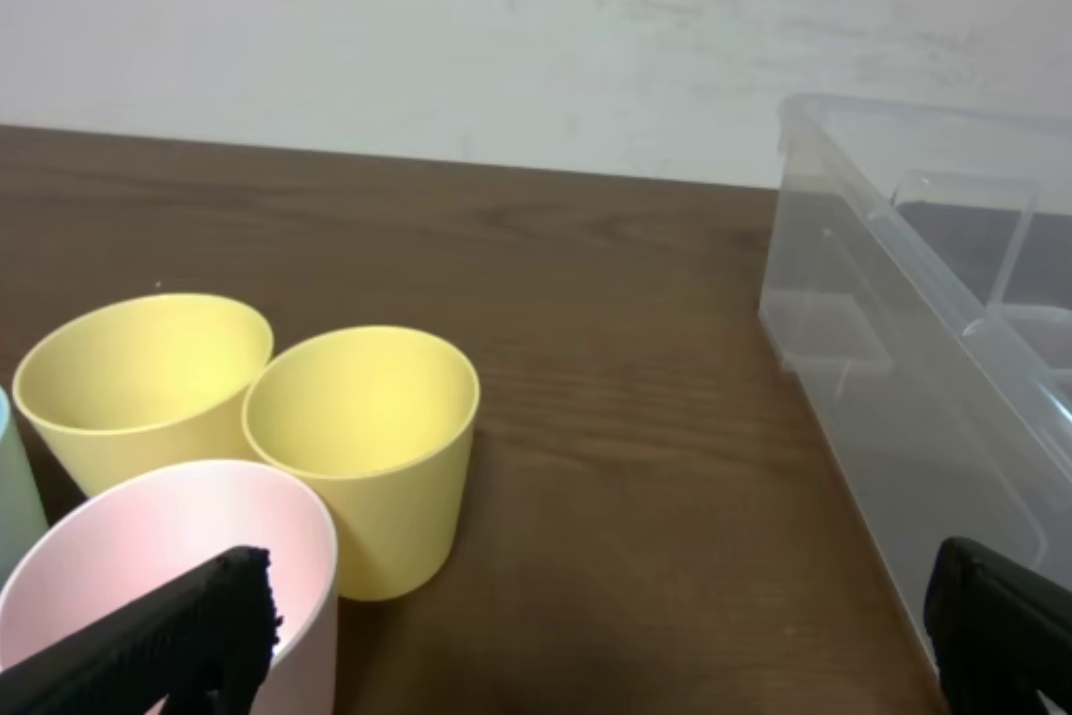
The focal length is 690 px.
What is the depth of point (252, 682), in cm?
9.0
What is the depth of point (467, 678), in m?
0.243
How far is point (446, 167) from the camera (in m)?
0.588
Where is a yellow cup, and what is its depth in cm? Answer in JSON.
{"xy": [364, 399], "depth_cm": 27.4}
